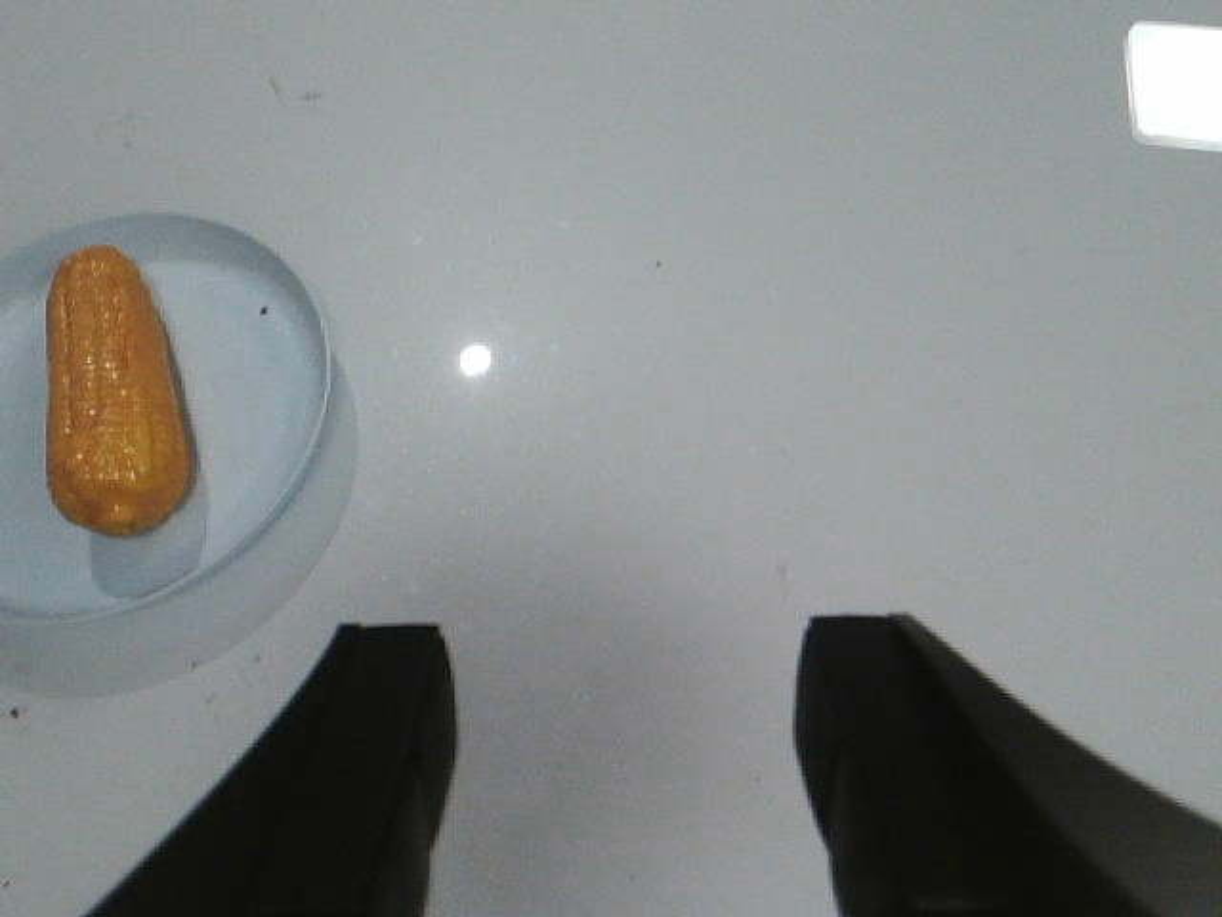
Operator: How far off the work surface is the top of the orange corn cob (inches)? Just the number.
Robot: 1.8
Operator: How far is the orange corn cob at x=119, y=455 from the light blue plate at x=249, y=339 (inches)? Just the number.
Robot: 3.5
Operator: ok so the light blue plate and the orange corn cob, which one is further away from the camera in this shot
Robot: light blue plate
